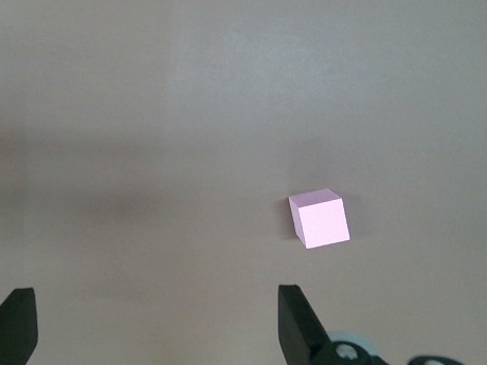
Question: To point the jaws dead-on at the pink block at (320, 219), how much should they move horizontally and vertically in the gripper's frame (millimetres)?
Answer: Move the gripper 199 millimetres to the right and 88 millimetres down.

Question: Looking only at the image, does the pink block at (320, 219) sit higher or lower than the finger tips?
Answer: The pink block at (320, 219) is higher in the image.

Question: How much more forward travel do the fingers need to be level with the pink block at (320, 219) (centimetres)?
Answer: Still 38.3 centimetres.

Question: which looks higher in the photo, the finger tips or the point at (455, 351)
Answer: The finger tips are higher in the photo.

